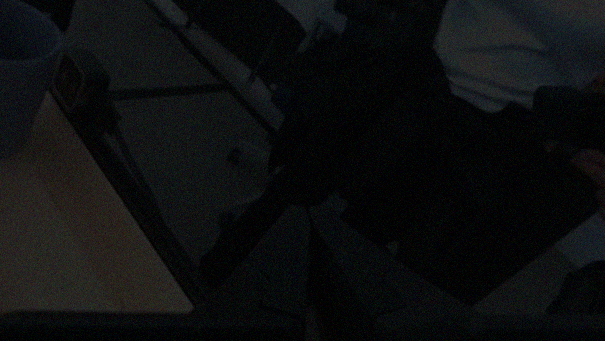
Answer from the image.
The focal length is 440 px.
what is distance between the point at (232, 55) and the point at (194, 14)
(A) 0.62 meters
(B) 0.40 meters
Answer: (B)
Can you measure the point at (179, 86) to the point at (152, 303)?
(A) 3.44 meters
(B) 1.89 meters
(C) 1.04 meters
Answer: (B)
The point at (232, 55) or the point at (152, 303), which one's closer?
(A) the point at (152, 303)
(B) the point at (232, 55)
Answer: (A)
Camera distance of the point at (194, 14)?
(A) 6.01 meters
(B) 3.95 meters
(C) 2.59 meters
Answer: (C)
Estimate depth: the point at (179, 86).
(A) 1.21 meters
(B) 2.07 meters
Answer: (B)
